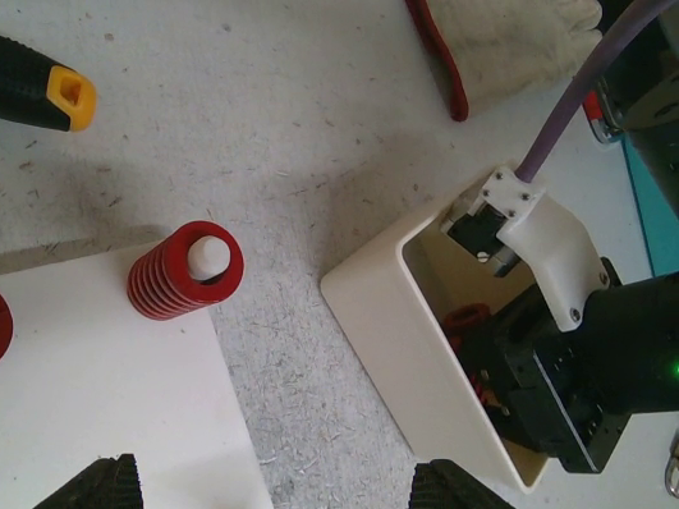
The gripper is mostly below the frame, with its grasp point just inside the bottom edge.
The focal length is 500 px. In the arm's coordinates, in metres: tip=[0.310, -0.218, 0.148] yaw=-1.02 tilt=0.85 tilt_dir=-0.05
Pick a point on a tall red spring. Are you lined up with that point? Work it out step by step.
Tall red spring: pixel (186, 271)
Spot straight below the gripper: (106, 455)
Offset right in the image ≈ 0.006 m
Offset up in the image ≈ 0.063 m
Image right, in the arm's axes = (cos(yaw), sin(yaw)) = (cos(-1.02), sin(-1.02)) = (0.523, -0.852)
Image up, in the arm's axes = (-sin(yaw), cos(yaw)) = (0.852, 0.523)
Move = offset right × image right + offset up × image up = 0.006 × (0.523, -0.852) + 0.063 × (0.852, 0.523) = (0.057, 0.028) m
Goal = tip + move = (0.310, -0.218) + (0.057, 0.028) = (0.367, -0.190) m
Length of the move = √(0.057² + 0.028²) = 0.064 m
Lined up (within 0.02 m)? 0.064 ≥ 0.02, so no
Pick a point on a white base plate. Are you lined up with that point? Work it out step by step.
White base plate: pixel (78, 397)
Spot straight below the gripper: (106, 455)
Offset right in the image ≈ -0.016 m
Offset up in the image ≈ 0.022 m
Image right, in the arm's axes = (cos(yaw), sin(yaw)) = (cos(-1.02), sin(-1.02)) = (0.523, -0.852)
Image up, in the arm's axes = (-sin(yaw), cos(yaw)) = (0.852, 0.523)
Move = offset right × image right + offset up × image up = -0.016 × (0.523, -0.852) + 0.022 × (0.852, 0.523) = (0.010, 0.025) m
Goal = tip + move = (0.310, -0.218) + (0.010, 0.025) = (0.320, -0.193) m
Length of the move = √(0.010² + 0.025²) = 0.027 m
Lined up (within 0.02 m)? 0.027 ≥ 0.02, so no
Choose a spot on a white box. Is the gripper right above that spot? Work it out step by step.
White box: pixel (423, 345)
Spot straight below the gripper: (106, 455)
Offset right in the image ≈ 0.134 m
Offset up in the image ≈ 0.049 m
Image right, in the arm's axes = (cos(yaw), sin(yaw)) = (cos(-1.02), sin(-1.02)) = (0.523, -0.852)
Image up, in the arm's axes = (-sin(yaw), cos(yaw)) = (0.852, 0.523)
Move = offset right × image right + offset up × image up = 0.134 × (0.523, -0.852) + 0.049 × (0.852, 0.523) = (0.112, -0.089) m
Goal = tip + move = (0.310, -0.218) + (0.112, -0.089) = (0.422, -0.307) m
Length of the move = √(0.112² + (-0.089)²) = 0.143 m
Lined up (within 0.02 m)? 0.143 ≥ 0.02, so no
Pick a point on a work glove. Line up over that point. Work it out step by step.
Work glove: pixel (500, 45)
Spot straight below the gripper: (106, 455)
Offset right in the image ≈ 0.278 m
Offset up in the image ≈ 0.307 m
Image right, in the arm's axes = (cos(yaw), sin(yaw)) = (cos(-1.02), sin(-1.02)) = (0.523, -0.852)
Image up, in the arm's axes = (-sin(yaw), cos(yaw)) = (0.852, 0.523)
Move = offset right × image right + offset up × image up = 0.278 × (0.523, -0.852) + 0.307 × (0.852, 0.523) = (0.407, -0.076) m
Goal = tip + move = (0.310, -0.218) + (0.407, -0.076) = (0.717, -0.294) m
Length of the move = √(0.407² + (-0.076)²) = 0.414 m
Lined up before the move (within 0.02 m)? 0.414 ≥ 0.02, so no
